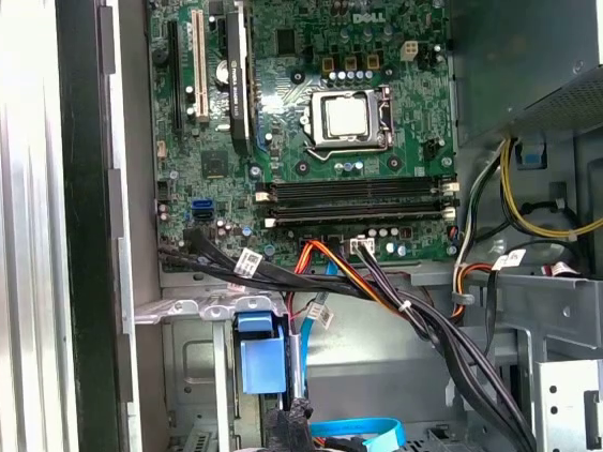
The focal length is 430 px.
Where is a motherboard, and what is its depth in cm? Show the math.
Position in the image: (301, 111)
Edge pixels: (155, 132), (452, 132)
Size in pixels = 452 - 155 = 297 px
Real size ≈ 24.5 cm
Distance from the camera = focal length * real size / size in pixels = 430 * 24.5 / 297 = 35.5 cm
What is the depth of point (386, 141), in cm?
34.5
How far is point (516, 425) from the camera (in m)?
0.239
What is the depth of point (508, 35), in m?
0.279
